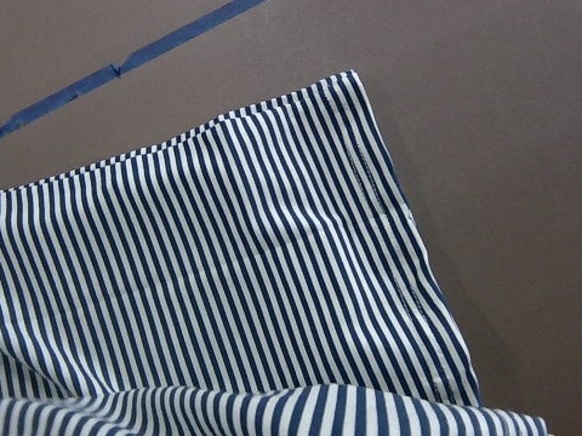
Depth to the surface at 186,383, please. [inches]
11.0 inches.
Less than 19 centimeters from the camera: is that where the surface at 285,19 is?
No.
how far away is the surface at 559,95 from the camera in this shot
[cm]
31.4 centimeters.
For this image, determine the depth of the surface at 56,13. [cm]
34.1 centimeters.
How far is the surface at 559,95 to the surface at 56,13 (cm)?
30.1 centimeters.
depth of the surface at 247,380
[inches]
11.0 inches.
